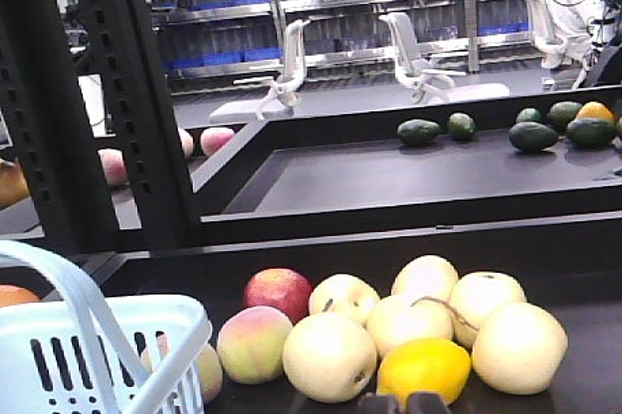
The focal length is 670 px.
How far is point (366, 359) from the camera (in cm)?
61.1
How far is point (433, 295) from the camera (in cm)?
69.1
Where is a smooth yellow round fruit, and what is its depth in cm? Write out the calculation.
Location: (421, 364)
Edge pixels: (378, 374), (469, 374)
Size in pixels = 469 - 378 = 91 px
Real size ~ 8.1 cm
Depth = focal length * real size / size in pixels = 670 * 8.1 / 91 = 59.6 cm
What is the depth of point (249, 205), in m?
1.221
